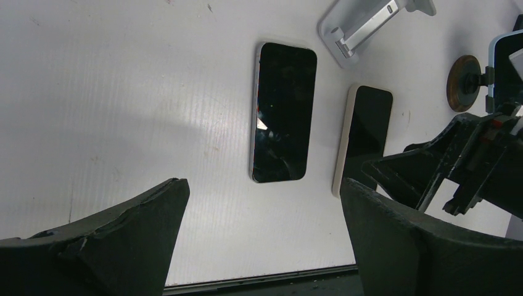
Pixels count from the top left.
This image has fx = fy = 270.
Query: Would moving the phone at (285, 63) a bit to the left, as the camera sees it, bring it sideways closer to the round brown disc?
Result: no
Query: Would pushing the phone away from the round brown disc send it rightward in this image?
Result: no
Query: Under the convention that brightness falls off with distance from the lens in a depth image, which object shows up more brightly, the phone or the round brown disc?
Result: the phone
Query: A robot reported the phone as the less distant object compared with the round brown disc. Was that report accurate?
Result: yes
